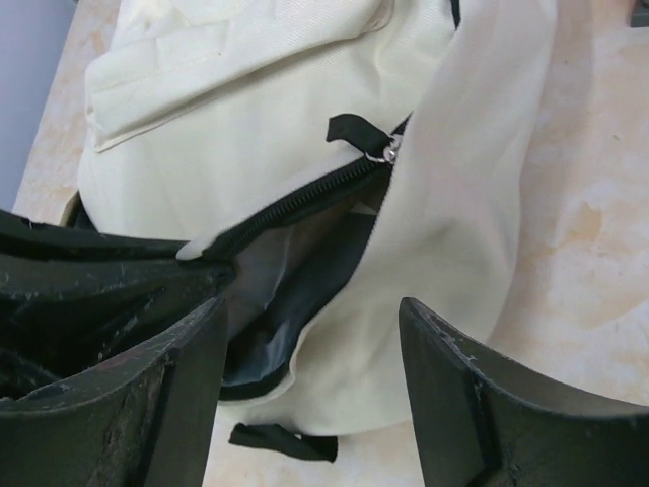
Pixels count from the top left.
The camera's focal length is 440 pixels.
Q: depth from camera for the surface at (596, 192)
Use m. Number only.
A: 0.216
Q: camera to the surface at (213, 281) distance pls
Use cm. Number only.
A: 19.4
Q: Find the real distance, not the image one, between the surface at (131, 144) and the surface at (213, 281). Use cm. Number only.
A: 13.6
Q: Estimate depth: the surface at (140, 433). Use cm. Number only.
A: 7.4
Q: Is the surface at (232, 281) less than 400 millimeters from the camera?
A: yes
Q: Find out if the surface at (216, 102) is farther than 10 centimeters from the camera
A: yes
